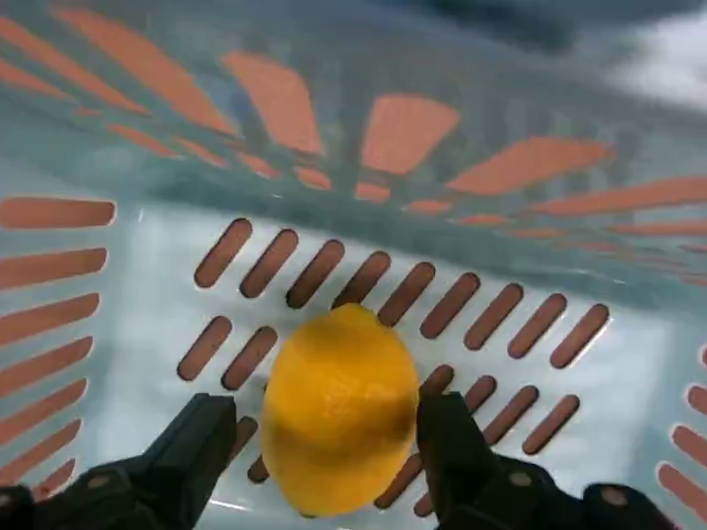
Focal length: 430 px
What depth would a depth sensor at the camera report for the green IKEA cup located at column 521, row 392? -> green IKEA cup not visible
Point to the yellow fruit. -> column 337, row 407
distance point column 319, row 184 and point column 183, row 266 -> 0.09 meters
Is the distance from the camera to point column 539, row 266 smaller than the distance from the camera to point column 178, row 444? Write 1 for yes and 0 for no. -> 0
